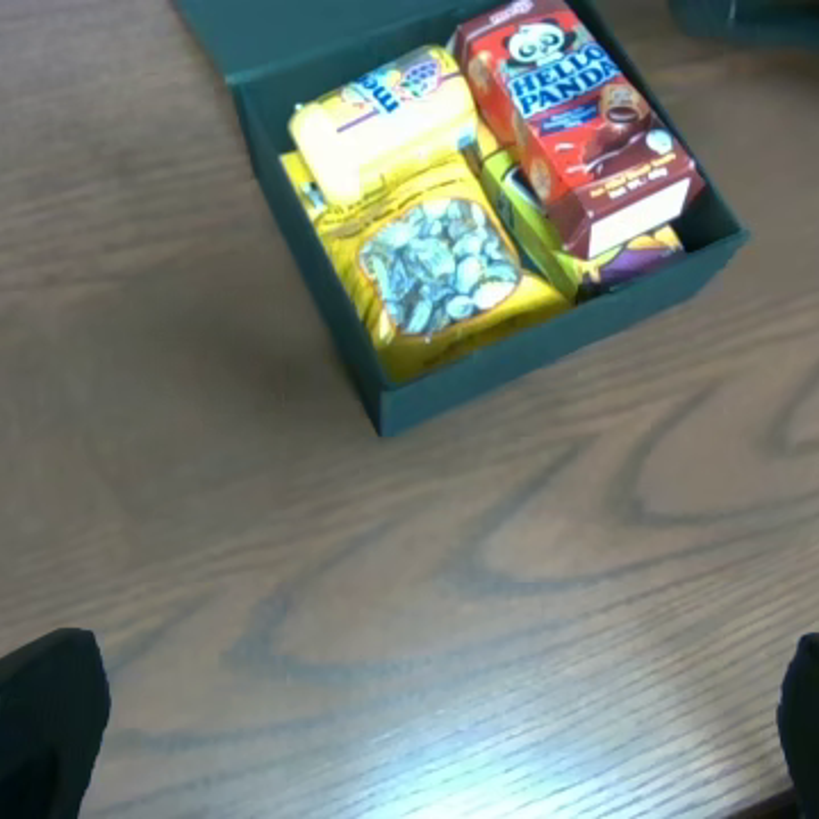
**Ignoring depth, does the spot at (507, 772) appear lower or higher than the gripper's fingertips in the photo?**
Lower

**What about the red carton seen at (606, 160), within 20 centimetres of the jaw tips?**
No

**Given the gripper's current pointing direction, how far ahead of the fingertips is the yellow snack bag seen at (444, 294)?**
30.7 centimetres

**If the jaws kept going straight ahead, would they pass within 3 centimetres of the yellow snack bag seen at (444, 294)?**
No

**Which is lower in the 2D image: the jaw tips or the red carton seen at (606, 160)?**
The jaw tips

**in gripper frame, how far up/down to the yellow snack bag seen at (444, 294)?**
Down: 4.4 centimetres

